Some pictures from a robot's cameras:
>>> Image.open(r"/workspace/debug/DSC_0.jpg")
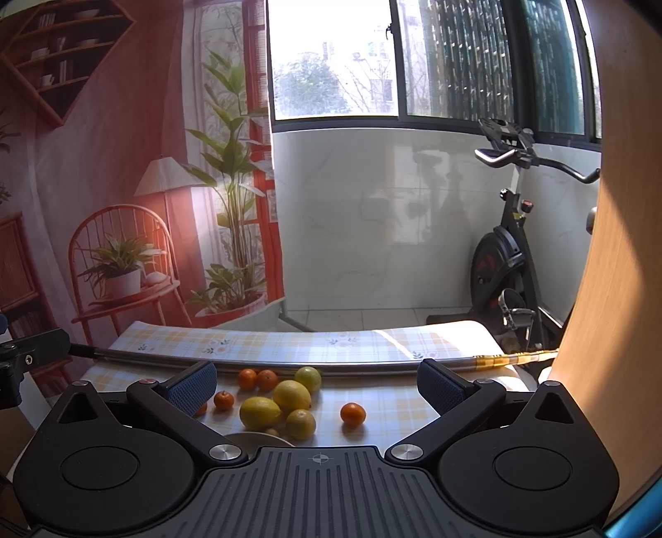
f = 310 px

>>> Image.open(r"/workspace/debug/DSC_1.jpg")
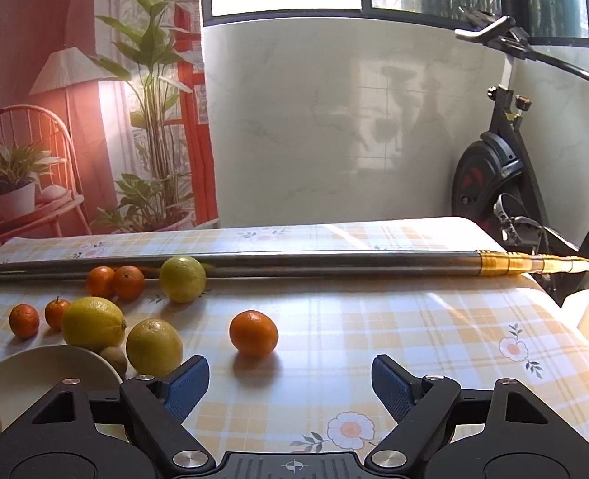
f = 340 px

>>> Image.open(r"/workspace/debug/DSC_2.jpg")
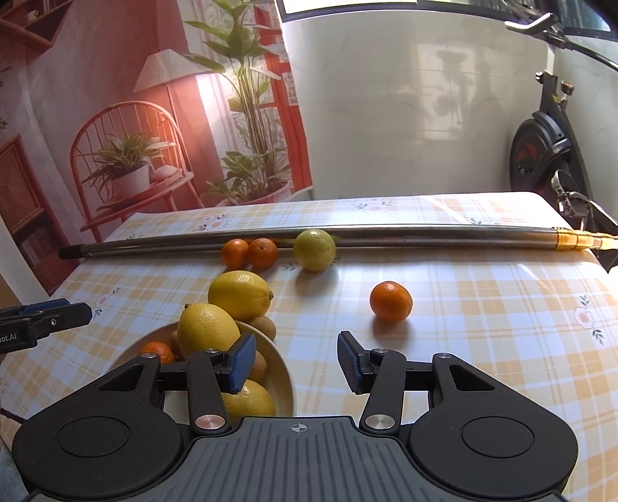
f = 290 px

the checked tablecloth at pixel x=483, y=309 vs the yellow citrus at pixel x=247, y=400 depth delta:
6.3 centimetres.
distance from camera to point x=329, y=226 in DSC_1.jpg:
49.9 centimetres.
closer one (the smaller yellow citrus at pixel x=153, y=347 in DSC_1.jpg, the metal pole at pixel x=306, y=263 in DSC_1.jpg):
The smaller yellow citrus.
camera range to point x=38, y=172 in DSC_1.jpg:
78.1 centimetres.
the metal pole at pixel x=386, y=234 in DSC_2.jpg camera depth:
33.2 centimetres.
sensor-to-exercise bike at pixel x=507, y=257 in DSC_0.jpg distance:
109.8 centimetres.
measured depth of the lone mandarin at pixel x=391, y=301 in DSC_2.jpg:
24.3 centimetres.
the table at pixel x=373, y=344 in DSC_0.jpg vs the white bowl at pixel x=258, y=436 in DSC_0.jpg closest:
The white bowl.
